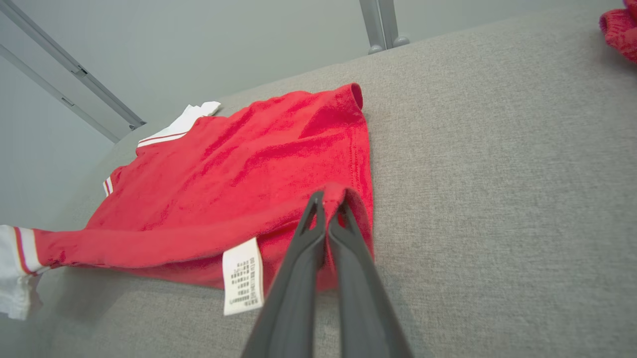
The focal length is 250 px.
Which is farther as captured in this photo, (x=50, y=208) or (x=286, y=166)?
(x=50, y=208)

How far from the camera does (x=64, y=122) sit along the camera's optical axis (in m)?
0.783

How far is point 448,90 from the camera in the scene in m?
0.237

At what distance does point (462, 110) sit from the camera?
21.3cm

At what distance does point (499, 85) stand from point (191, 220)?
320 millimetres

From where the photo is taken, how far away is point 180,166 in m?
0.324

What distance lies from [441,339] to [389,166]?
123 mm

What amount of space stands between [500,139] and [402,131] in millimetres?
75

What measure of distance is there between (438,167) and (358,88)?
0.101 m

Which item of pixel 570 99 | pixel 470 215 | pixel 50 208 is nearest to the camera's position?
pixel 470 215

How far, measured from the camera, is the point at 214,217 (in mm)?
237

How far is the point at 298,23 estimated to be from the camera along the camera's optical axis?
62.2 centimetres

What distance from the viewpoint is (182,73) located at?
80.1 cm

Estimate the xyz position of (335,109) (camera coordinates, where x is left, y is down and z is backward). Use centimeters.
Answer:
(-1.6, -6.3, -22.7)

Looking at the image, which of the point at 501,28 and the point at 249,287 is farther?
the point at 501,28

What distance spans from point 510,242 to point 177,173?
1.135 feet

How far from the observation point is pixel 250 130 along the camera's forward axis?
29.8 centimetres

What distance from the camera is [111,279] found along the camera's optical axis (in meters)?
0.264

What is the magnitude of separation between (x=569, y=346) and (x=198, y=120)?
430 millimetres

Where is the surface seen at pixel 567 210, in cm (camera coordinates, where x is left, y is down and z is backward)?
(-14.7, 1.9, -13.9)

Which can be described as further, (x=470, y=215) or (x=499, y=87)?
(x=499, y=87)

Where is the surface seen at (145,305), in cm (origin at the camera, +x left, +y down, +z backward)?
(16.2, 11.9, -22.4)

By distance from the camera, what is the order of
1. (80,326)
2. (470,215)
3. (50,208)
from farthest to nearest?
(50,208) → (80,326) → (470,215)
